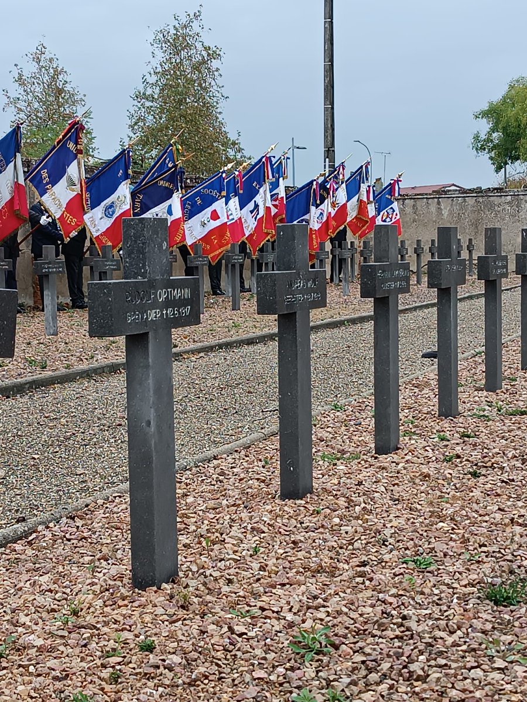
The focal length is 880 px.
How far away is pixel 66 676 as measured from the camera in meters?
3.35

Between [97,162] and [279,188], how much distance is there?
13.5 ft

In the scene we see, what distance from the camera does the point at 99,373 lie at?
10.1 m

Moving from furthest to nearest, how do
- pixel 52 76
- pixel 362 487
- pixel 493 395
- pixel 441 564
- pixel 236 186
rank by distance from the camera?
1. pixel 52 76
2. pixel 236 186
3. pixel 493 395
4. pixel 362 487
5. pixel 441 564

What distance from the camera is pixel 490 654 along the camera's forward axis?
3348mm

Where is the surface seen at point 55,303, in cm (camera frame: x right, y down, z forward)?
(-302, -69, 1283)

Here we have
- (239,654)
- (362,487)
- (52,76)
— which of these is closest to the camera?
(239,654)

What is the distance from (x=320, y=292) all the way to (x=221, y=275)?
15.4m

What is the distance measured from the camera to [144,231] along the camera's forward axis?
3965mm

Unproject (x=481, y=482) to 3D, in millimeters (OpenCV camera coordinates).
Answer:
(1381, 834, 5613)

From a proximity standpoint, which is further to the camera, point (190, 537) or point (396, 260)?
point (396, 260)

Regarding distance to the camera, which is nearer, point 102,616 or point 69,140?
point 102,616

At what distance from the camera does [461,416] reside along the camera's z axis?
7543mm

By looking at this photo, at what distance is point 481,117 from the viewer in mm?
59750

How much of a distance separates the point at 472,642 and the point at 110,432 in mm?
4468

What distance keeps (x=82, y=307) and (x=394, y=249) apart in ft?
35.6

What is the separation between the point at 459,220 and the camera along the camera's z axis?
3038 centimetres

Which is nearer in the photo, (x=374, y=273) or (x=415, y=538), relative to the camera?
(x=415, y=538)

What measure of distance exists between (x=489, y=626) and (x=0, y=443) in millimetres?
4586

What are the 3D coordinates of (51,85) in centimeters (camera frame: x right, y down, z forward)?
(-754, -945, 3141)

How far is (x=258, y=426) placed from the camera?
296 inches

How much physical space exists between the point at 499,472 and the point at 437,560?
64.4 inches

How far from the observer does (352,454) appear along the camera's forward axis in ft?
21.0
